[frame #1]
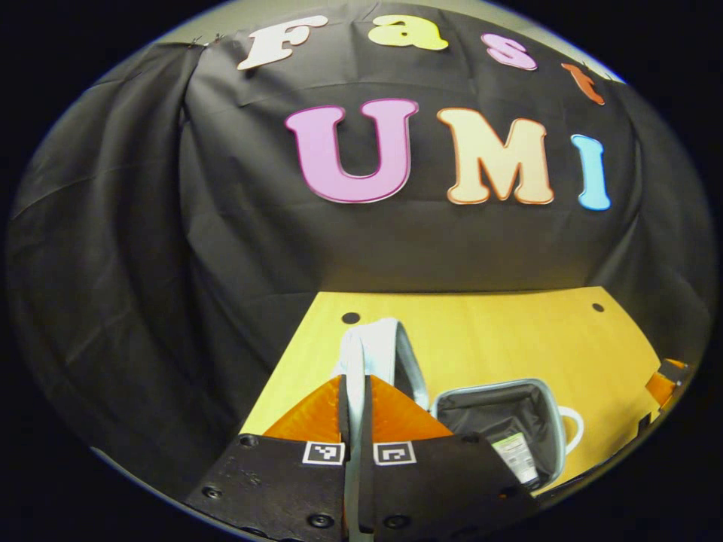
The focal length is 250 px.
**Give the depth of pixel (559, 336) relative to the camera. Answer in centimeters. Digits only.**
46.7

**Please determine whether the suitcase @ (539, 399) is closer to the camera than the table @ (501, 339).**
Yes.

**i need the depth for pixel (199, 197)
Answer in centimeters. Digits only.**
59.7

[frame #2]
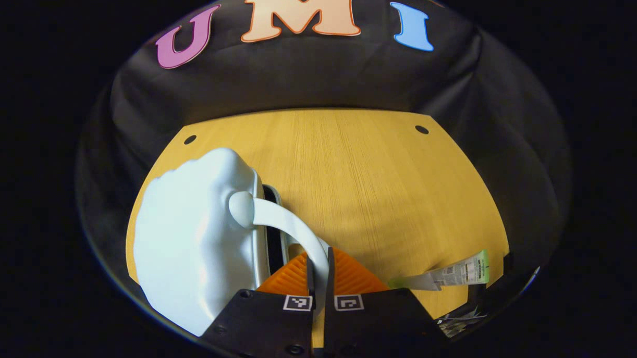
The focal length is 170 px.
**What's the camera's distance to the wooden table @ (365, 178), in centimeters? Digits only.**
35.7

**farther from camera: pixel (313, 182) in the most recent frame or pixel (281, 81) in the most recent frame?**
pixel (281, 81) in the most recent frame

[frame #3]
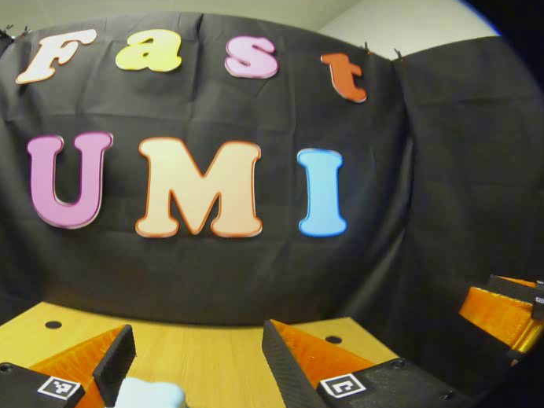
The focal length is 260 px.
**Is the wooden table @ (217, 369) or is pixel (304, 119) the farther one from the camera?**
pixel (304, 119)

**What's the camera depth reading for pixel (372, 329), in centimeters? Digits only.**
74.6

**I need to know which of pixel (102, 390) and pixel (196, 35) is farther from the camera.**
pixel (196, 35)

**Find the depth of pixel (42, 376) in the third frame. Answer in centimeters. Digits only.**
3.9

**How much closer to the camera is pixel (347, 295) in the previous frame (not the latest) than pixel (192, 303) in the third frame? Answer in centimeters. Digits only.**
57.9

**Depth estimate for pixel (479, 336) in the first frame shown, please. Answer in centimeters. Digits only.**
53.7

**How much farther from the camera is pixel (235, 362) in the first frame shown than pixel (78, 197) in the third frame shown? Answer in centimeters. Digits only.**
24.2

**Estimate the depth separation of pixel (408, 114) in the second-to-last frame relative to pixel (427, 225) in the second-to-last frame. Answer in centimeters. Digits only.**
28.3

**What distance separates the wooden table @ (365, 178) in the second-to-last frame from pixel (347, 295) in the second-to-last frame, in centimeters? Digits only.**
31.1

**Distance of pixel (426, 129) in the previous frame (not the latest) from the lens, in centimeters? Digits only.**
50.0

